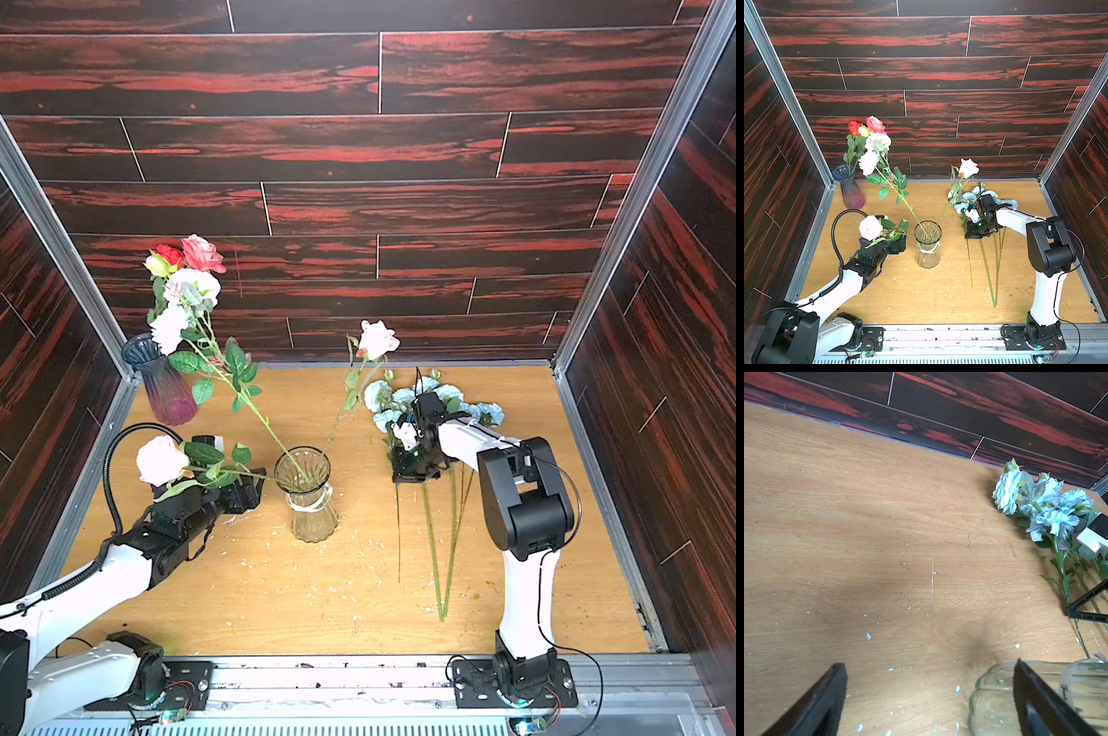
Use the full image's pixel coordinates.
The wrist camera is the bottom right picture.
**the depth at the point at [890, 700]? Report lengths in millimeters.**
About 188 mm

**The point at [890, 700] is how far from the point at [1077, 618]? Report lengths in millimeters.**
About 289 mm

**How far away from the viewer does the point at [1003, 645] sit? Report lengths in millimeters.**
About 260 mm

